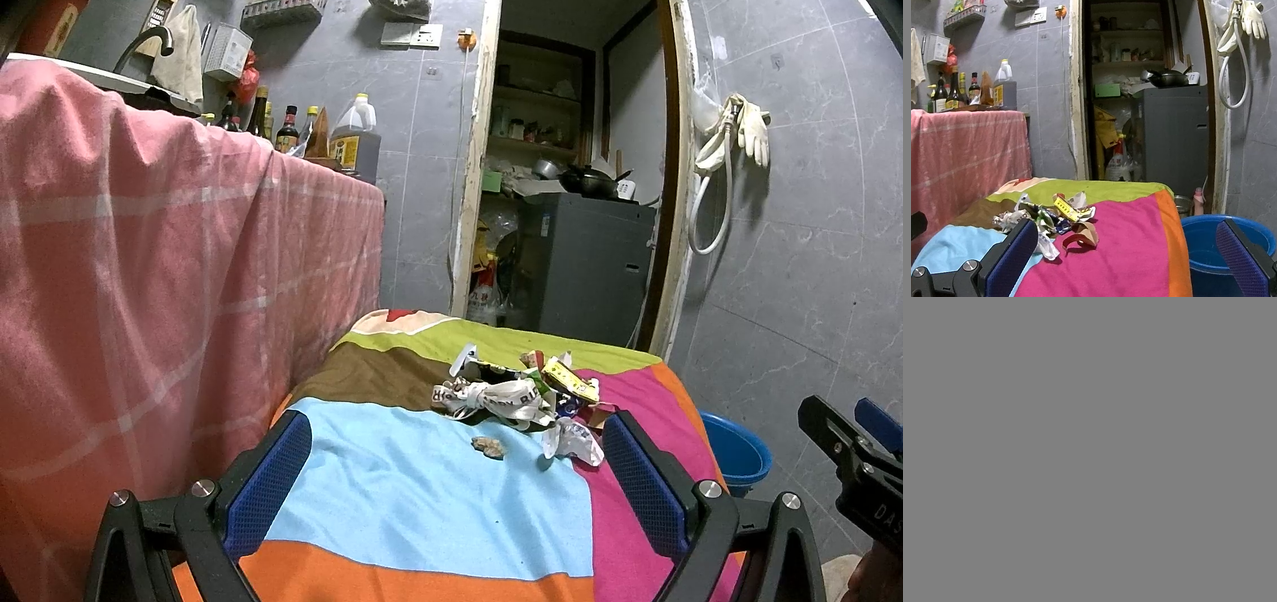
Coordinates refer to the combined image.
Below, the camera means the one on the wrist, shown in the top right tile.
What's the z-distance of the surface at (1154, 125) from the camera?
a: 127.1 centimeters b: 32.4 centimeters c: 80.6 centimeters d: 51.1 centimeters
a

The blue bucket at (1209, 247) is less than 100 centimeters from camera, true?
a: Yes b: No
a

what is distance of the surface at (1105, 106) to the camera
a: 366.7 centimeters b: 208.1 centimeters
b

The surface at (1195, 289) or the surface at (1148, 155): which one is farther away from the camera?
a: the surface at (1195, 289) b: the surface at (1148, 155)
b

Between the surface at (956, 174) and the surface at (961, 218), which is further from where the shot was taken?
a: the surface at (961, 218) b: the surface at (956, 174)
b

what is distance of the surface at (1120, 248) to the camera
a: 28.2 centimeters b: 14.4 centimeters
a

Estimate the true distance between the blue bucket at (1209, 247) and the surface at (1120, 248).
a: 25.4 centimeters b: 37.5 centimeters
b

